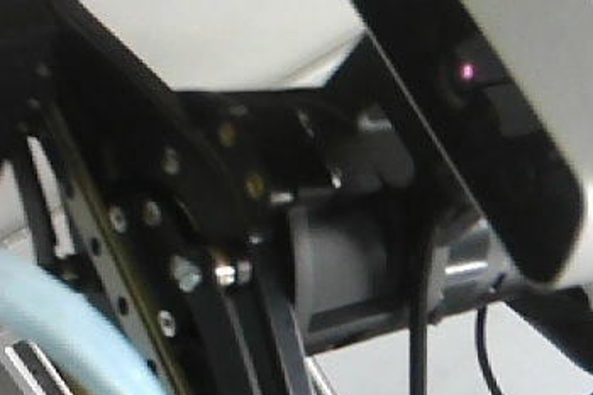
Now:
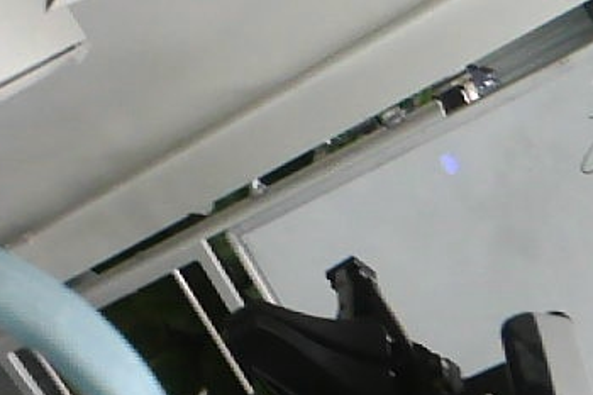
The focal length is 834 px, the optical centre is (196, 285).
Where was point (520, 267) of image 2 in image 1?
hidden
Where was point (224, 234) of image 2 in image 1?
hidden
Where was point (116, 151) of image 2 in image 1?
hidden
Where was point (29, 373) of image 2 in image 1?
[27, 367]
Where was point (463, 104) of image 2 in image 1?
hidden
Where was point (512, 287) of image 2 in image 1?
hidden
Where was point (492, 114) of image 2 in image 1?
hidden
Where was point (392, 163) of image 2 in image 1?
hidden
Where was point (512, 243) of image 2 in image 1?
hidden
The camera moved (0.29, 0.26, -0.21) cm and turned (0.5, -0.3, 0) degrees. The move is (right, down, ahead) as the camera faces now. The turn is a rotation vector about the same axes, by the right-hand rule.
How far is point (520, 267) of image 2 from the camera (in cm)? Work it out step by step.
Same point in image 1: hidden, so can't triangulate
Depth ≈ 107.5 cm
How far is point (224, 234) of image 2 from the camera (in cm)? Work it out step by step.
Same point in image 1: hidden, so can't triangulate
Depth ≈ 113.3 cm
